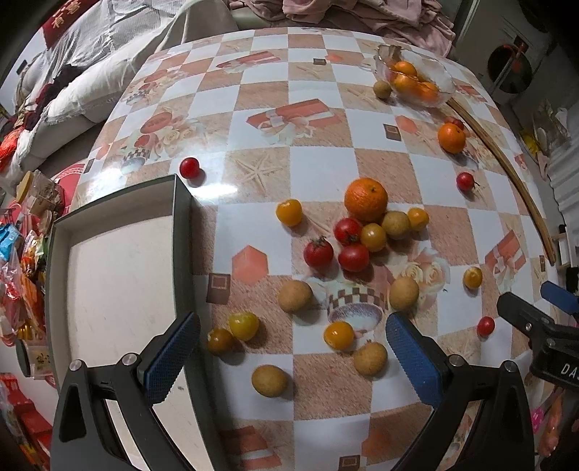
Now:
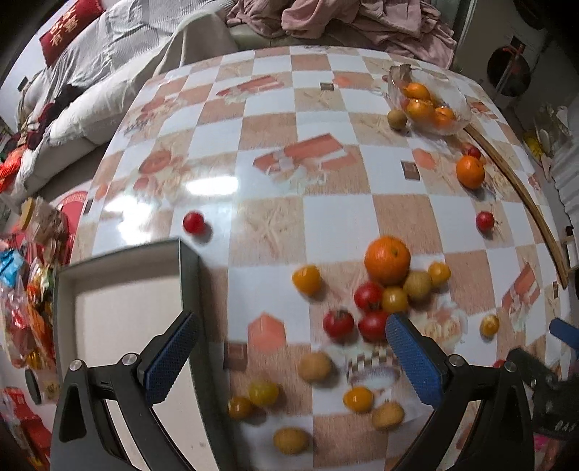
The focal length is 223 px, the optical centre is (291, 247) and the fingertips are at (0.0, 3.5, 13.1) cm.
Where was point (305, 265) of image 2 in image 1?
[289, 199]
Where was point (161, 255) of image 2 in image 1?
[157, 195]
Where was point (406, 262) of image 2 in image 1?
[383, 200]
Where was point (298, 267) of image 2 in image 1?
[282, 201]
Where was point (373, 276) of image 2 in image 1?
[352, 212]
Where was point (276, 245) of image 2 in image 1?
[263, 186]
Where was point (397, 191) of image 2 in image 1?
[379, 148]
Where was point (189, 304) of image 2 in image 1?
[179, 239]
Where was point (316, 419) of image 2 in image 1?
[296, 358]
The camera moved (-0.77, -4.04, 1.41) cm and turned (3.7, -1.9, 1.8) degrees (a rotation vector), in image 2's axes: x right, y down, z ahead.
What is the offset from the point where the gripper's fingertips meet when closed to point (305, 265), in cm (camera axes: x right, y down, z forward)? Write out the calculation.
In image 1: (289, 199)
Lens distortion: small
With the camera's turn undone = (289, 199) rotated by (-3.7, 1.9, -1.8) degrees = (295, 214)
Parallax in y = 214 - 265 = -51 px
Pixels from centre = 214 - 247 = -33 px
Depth = (focal length × move down - pixels from centre × move ahead) / parallax = (223 × (-4.04) - (-33) × 1.41) / (-51) = (-900.92 - (-46.53)) / (-51) = -854.39 / (-51) = 16.8 cm
Right of the camera = (x - centre x) × depth / focal length = (305 - 291) × 16.8 / 223 = 1.1 cm
Down from the camera = (y - centre y) × depth / focal length = (265 - 247) × 16.8 / 223 = 1.4 cm
Offset = (right, down, depth) - fingertips = (1.1, 1.4, 16.8) - (0.0, 3.5, 13.1) = (1.1, -2.1, 3.7) cm
Between the fingers? no
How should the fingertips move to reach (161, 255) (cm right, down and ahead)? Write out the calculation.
In image 1: (157, 195)
Lens distortion: too large to triangulate
Estimated depth ≈ 17.4 cm
Right of the camera ≈ -11.5 cm
Down from the camera ≈ 0.7 cm
Offset = (right, down, depth) - fingertips = (-11.5, 0.7, 17.4) - (0.0, 3.5, 13.1) = (-11.5, -2.8, 4.3) cm
Between the fingers? no
